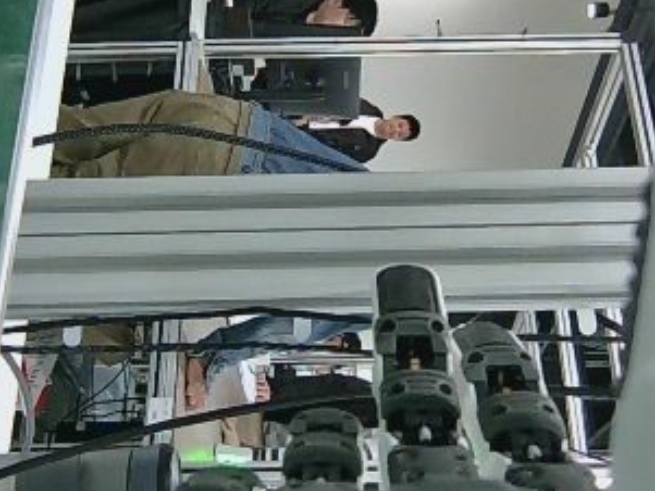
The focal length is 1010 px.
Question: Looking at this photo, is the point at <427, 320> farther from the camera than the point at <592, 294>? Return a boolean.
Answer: False

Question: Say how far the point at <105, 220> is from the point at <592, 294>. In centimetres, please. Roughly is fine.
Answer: About 23 cm.

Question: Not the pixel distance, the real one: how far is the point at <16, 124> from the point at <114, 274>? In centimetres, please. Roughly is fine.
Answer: That's roughly 15 cm.

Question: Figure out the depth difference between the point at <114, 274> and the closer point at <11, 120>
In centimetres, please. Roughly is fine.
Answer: Approximately 15 cm.

